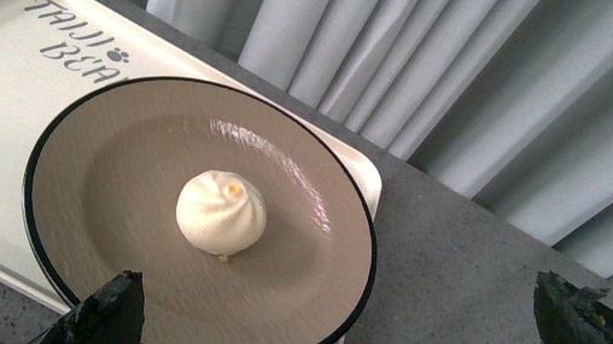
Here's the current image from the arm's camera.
**Question:** Quick one: fingertip distance to the plate located at 112,163?
**Answer:** 0.250 m

